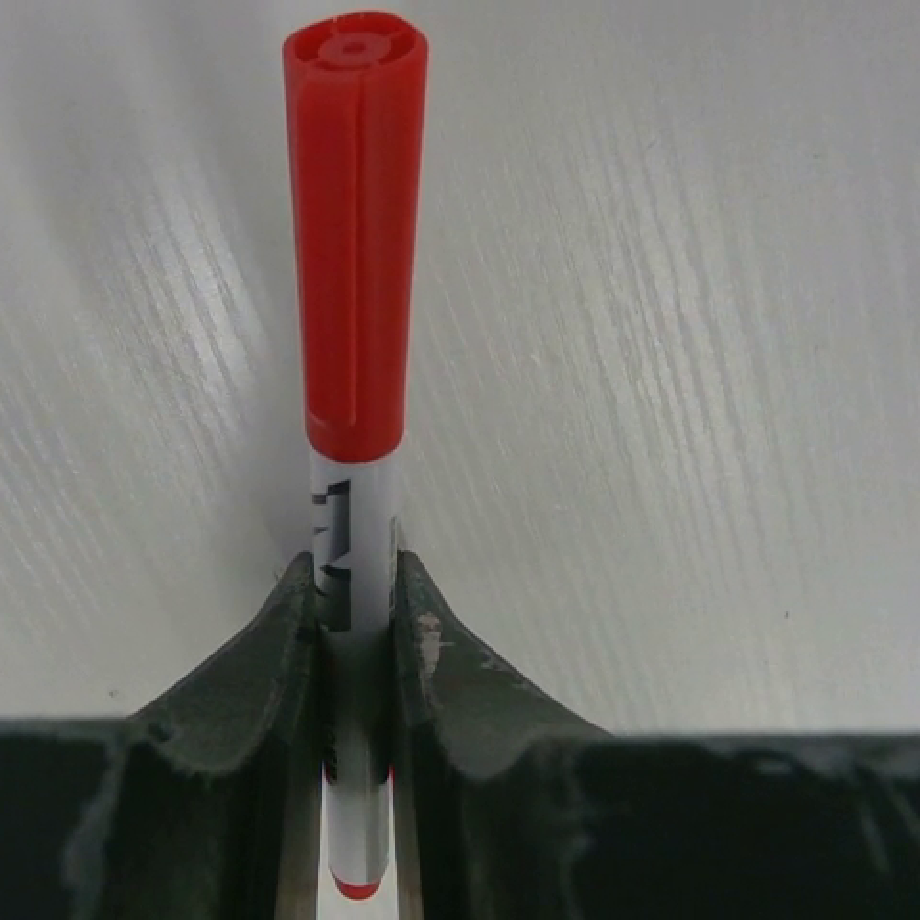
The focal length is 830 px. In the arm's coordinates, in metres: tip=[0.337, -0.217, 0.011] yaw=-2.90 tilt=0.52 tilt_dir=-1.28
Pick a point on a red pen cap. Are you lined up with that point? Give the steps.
Red pen cap: at (353, 58)
Where the gripper would land: (359, 565)
Gap right in the image ≈ 0.003 m
Gap up in the image ≈ 0.078 m
Image right, in the arm's axes = (cos(yaw), sin(yaw)) = (cos(-2.90), sin(-2.90)) = (-0.971, -0.239)
Image up, in the arm's axes = (-sin(yaw), cos(yaw)) = (0.239, -0.971)
Move = gap right × image right + gap up × image up = 0.003 × (-0.971, -0.239) + 0.078 × (0.239, -0.971) = (0.016, -0.076) m
Target = tip + move = (0.337, -0.217) + (0.016, -0.076) = (0.353, -0.293) m
Length of the move = √(0.016² + (-0.076)²) = 0.078 m
Lined up (within 0.02 m)? 0.078 ≥ 0.02, so no
